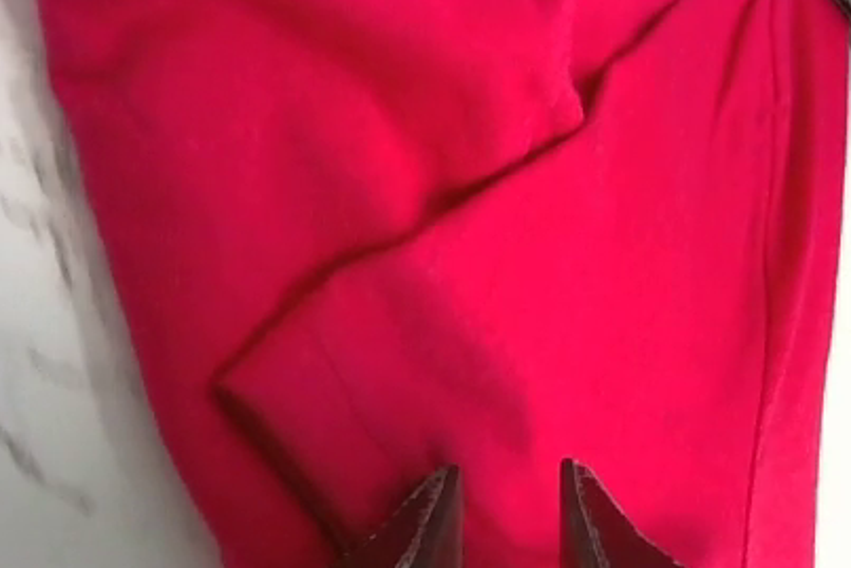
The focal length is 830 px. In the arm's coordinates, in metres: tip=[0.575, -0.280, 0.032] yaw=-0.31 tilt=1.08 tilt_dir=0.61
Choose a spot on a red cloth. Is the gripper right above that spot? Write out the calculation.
Red cloth: at (463, 157)
Going straight down, the gripper lands at: (465, 476)
Error right in the image ~ -0.001 m
Error up in the image ~ 0.059 m
Image right, in the arm's axes = (cos(yaw), sin(yaw)) = (cos(-0.31), sin(-0.31)) = (0.952, -0.305)
Image up, in the arm's axes = (-sin(yaw), cos(yaw)) = (0.305, 0.952)
Move = error right * image right + error up * image up = -0.001 * (0.952, -0.305) + 0.059 * (0.305, 0.952) = (0.017, 0.056) m
New position = tip + move = (0.575, -0.280) + (0.017, 0.056) = (0.592, -0.224) m
Distance to move = sqrt(0.017**2 + 0.056**2) = 0.059 m
Lined up (within 0.02 m)? 0.059 >= 0.02, so no
